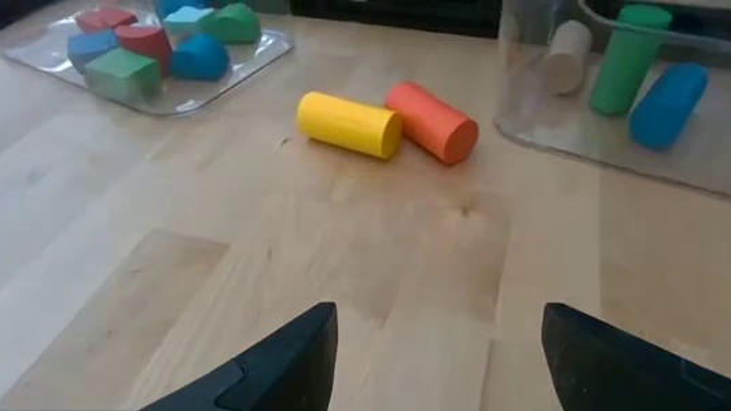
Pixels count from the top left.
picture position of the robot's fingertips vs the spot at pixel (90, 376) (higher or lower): higher
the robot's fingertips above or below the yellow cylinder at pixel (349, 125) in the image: below
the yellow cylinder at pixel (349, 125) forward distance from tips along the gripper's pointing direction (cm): 18.4
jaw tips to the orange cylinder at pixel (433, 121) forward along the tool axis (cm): 18.2
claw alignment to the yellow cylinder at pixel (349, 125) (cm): left by 4.0 / up by 3.5
